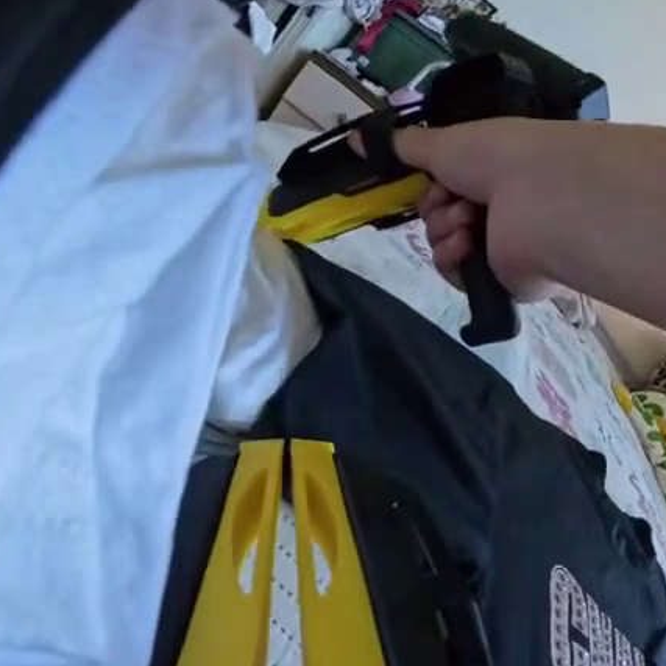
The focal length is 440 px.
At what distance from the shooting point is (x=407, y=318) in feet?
1.20

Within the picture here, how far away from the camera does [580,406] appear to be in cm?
70.7

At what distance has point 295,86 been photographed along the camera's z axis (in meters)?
1.61

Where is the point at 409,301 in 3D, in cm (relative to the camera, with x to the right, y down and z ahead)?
(7.3, -3.1, 42.2)

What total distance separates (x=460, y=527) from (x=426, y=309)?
241 mm

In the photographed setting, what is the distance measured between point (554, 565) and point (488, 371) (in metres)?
0.19

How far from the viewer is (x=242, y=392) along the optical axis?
0.621 ft

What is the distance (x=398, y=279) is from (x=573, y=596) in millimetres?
334

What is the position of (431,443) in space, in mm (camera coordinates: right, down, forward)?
(66, 71, 280)

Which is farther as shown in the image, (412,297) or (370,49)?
(370,49)

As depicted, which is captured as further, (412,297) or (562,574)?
(412,297)

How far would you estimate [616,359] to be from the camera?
1.77 metres

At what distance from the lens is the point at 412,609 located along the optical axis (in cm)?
6.7

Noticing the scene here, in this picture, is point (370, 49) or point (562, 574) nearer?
point (562, 574)

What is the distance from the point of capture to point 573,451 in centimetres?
44.9

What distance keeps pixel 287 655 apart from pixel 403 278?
1.255 feet

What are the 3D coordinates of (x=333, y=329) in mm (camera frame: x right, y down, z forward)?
(0, -2, 272)

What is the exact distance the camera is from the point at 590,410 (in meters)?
0.74

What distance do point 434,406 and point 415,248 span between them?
0.31 m

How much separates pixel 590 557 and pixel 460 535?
23.4 centimetres

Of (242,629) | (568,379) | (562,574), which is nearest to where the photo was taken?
(242,629)

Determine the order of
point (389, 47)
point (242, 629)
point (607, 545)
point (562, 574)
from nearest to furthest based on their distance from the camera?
1. point (242, 629)
2. point (562, 574)
3. point (607, 545)
4. point (389, 47)

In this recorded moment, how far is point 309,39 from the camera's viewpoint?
4.864 ft
